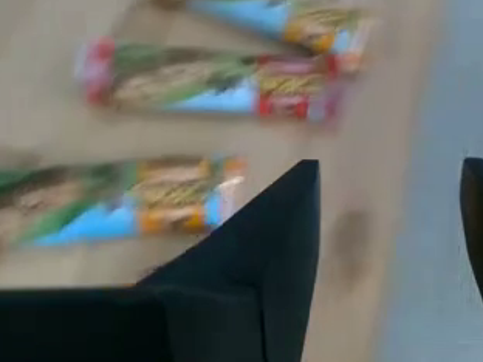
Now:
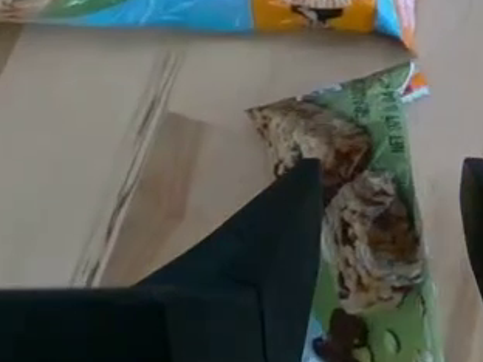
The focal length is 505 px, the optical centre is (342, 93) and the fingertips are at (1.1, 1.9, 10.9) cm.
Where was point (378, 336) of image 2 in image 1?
out of view
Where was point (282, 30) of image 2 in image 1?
[155, 231]
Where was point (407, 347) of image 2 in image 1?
out of view
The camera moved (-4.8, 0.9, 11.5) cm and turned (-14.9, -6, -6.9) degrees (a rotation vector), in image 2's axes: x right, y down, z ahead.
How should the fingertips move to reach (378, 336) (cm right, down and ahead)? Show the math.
Match in image 1: out of view, so can't triangulate
Depth by eye ≈ 10.3 cm
Right of the camera = (x - centre x) × depth / focal length = (378 - 342) × 10.3 / 505 = 0.7 cm
Down from the camera = (y - centre y) × depth / focal length = (336 - 93) × 10.3 / 505 = 5.0 cm
From the fingertips = (right, down, depth) - fingertips = (0.7, 5.0, 10.3) - (1.1, 1.9, 10.9) = (-0.4, 3.1, -0.6) cm
Would the fingertips close on that exact spot? no
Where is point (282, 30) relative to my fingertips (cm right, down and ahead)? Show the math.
Match in image 1: (155, 231)
Lens distortion: small
Corrected for the turn = (155, 231) rotated by (14.9, 6, 6.9) degrees = (211, 76)
Disparity in x = 211 - 282 = -71 px
Pixels from centre = 211 - 342 = -131 px
Depth = (focal length × move right - pixels from centre × move ahead) / disparity = (505 × (-4.8) - (-131) × 11.5) / (-71) = (-2424 - (-1506.5)) / (-71) = -917.5 / (-71) = 12.9 cm
Right of the camera = (x - centre x) × depth / focal length = (282 - 342) × 12.9 / 505 = -1.5 cm
Down from the camera = (y - centre y) × depth / focal length = (30 - 93) × 12.9 / 505 = -1.6 cm
From the fingertips = (right, down, depth) - fingertips = (-1.5, -1.6, 12.9) - (1.1, 1.9, 10.9) = (-2.6, -3.5, 2.0) cm
Would the fingertips close on that exact spot? no
